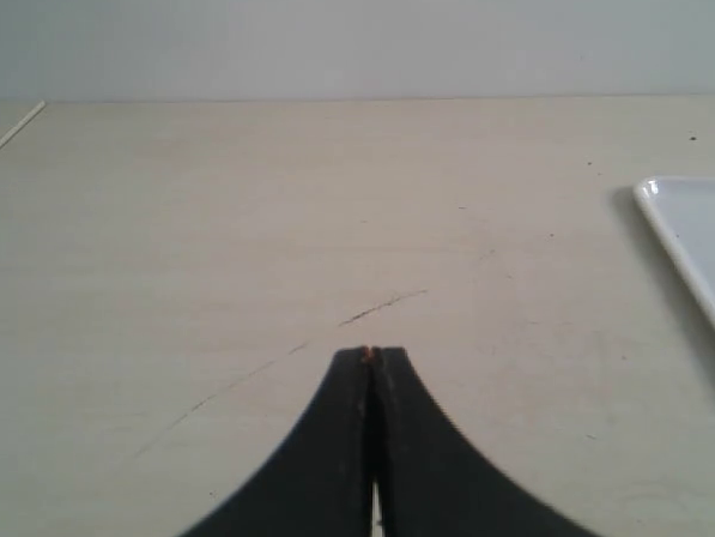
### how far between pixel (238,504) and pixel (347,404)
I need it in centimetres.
Straight line: 2.7cm.

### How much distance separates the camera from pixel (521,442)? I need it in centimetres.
It's roughly 31.1cm from the lens.

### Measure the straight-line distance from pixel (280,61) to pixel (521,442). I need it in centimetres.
roughly 48.6cm

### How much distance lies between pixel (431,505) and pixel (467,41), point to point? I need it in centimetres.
approx 63.1cm

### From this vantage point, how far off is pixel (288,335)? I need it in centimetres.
That's 37.3cm.

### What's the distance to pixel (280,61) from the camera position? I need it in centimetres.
That's 63.9cm.

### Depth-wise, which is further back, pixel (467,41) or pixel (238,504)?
The farther one is pixel (467,41).

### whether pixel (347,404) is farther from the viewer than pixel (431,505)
yep

